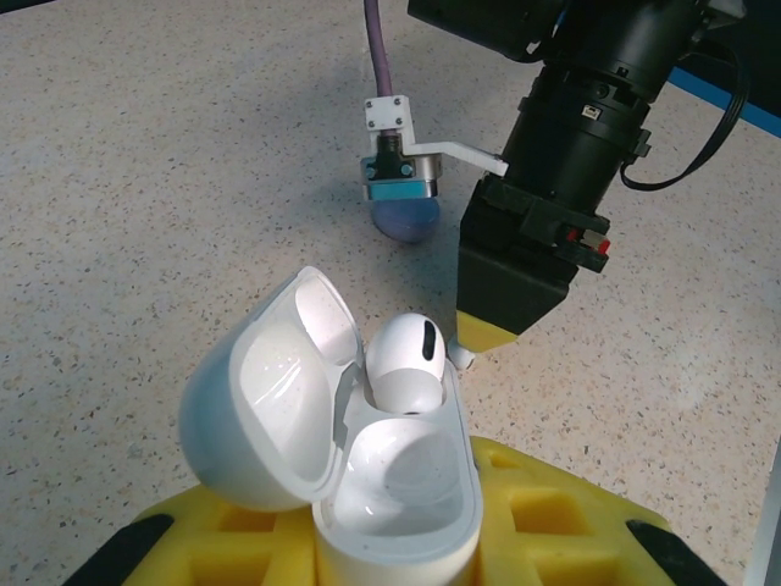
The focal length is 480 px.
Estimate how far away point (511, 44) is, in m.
0.213
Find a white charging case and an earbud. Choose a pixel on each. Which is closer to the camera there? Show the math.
White charging case: at (283, 430), depth ~ 5.9 cm
Earbud: at (405, 354), depth ~ 8.3 cm
Comparison: 5.9 < 8.3
Answer: white charging case
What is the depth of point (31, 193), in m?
0.320
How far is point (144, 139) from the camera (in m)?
0.367
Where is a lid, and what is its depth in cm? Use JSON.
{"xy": [256, 418], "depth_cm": 5.4}
